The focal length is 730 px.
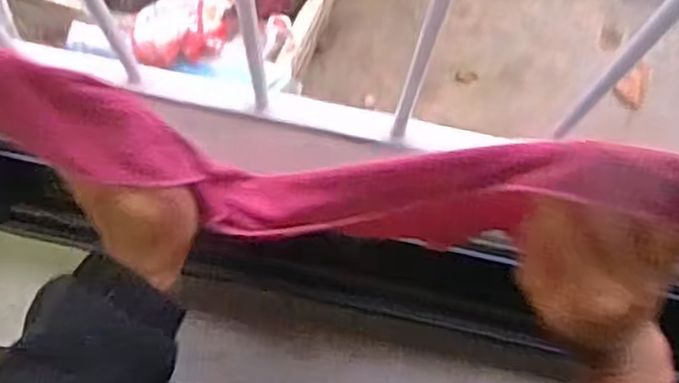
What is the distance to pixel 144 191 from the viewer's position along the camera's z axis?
16.87 inches

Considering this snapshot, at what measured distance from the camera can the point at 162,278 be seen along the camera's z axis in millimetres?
464

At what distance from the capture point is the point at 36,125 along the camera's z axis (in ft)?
1.314

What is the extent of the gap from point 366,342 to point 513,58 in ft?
3.756

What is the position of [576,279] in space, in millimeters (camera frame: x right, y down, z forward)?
(125, 47, 396)

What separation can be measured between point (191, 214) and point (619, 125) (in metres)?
1.434

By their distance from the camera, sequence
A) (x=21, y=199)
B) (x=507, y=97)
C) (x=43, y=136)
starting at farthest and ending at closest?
(x=507, y=97) > (x=21, y=199) > (x=43, y=136)

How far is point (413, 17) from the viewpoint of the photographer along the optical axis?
65.78 inches

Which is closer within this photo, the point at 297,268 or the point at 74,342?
the point at 74,342

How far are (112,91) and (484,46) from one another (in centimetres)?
135.1

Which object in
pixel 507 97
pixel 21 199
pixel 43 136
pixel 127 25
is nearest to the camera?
pixel 43 136

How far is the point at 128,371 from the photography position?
0.449m

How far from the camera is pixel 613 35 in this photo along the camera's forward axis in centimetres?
170.8

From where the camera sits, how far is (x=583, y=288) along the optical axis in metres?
0.395

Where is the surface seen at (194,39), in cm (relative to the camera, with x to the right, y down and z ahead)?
(-25.7, -26.8, 128.9)

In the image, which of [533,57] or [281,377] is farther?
[533,57]

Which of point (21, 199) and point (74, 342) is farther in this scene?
point (21, 199)

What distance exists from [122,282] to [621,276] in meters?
0.289

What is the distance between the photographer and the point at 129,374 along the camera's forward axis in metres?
0.449

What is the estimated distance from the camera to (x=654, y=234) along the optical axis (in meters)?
0.361

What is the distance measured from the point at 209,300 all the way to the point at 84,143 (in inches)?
9.81

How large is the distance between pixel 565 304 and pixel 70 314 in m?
0.287

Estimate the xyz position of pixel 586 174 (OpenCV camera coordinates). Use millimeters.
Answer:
(114, -8, 346)
